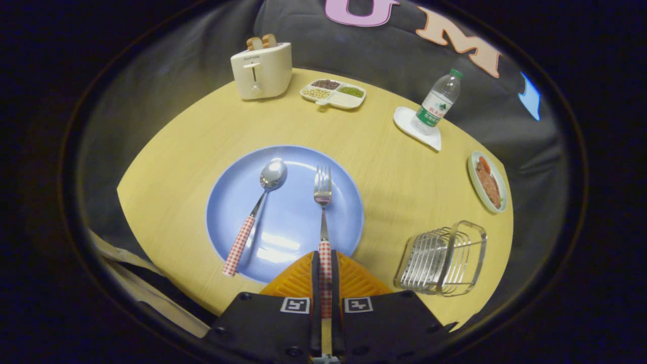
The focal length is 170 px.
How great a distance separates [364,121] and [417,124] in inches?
5.47

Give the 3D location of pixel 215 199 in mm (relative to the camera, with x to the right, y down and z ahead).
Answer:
(-160, 18, 197)

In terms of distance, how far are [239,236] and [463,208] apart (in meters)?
0.400

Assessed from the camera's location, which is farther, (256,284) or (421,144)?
(421,144)

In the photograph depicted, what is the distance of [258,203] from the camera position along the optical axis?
214 mm

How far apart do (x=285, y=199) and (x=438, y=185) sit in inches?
11.25

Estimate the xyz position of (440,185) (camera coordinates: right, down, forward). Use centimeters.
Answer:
(23.1, -0.9, 27.8)

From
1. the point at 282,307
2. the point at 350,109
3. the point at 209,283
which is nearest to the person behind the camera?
the point at 282,307

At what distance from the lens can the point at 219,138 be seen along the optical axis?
28.4cm

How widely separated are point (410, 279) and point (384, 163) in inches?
8.90

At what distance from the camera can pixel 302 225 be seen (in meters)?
0.216

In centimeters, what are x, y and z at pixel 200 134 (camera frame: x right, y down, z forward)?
(-30.0, -14.9, 28.9)

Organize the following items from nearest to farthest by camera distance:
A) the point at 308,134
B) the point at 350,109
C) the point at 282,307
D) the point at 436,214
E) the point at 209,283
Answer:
1. the point at 282,307
2. the point at 209,283
3. the point at 436,214
4. the point at 308,134
5. the point at 350,109

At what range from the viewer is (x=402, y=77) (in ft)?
1.404

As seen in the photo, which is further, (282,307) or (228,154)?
(228,154)

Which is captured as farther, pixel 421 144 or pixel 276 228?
pixel 421 144

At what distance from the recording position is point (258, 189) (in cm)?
23.1

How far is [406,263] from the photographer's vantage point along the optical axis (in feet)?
0.621

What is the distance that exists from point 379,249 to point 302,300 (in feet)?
0.582

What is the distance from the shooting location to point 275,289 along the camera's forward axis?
82 millimetres

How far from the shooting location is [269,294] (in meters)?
0.075

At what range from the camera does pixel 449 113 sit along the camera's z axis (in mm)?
436

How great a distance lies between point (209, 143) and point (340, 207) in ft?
1.011
